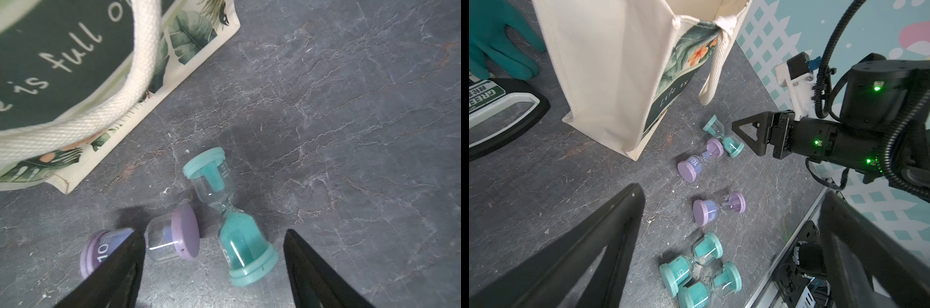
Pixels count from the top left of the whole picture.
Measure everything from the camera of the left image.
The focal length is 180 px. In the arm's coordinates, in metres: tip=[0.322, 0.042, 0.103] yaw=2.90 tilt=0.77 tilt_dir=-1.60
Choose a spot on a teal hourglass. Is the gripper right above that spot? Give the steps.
Teal hourglass: pixel (237, 236)
Going straight down, the gripper lands at: (230, 228)
Error right in the image ≈ 0.005 m
Error up in the image ≈ -0.004 m
Image right, in the arm's axes = (cos(yaw), sin(yaw)) = (cos(2.90), sin(2.90)) = (-0.971, 0.239)
Image up, in the arm's axes = (-sin(yaw), cos(yaw)) = (-0.239, -0.971)
Move = error right × image right + error up × image up = 0.005 × (-0.971, 0.239) + (-0.004) × (-0.239, -0.971) = (-0.004, 0.005) m
Target = tip + move = (0.322, 0.042) + (-0.004, 0.005) = (0.318, 0.047) m
Length of the move = √((-0.004)² + 0.005²) = 0.006 m
Lined up (within 0.02 m)? 0.006 < 0.02, so yes
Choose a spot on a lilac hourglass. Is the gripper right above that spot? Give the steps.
Lilac hourglass: pixel (184, 234)
Going straight down, the gripper lands at: (230, 228)
Error right in the image ≈ -0.038 m
Error up in the image ≈ -0.004 m
Image right, in the arm's axes = (cos(yaw), sin(yaw)) = (cos(2.90), sin(2.90)) = (-0.971, 0.239)
Image up, in the arm's axes = (-sin(yaw), cos(yaw)) = (-0.239, -0.971)
Move = error right × image right + error up × image up = -0.038 × (-0.971, 0.239) + (-0.004) × (-0.239, -0.971) = (0.038, -0.005) m
Target = tip + move = (0.322, 0.042) + (0.038, -0.005) = (0.360, 0.037) m
Length of the move = √(0.038² + (-0.005)²) = 0.038 m
Lined up (within 0.02 m)? 0.038 ≥ 0.02, so no
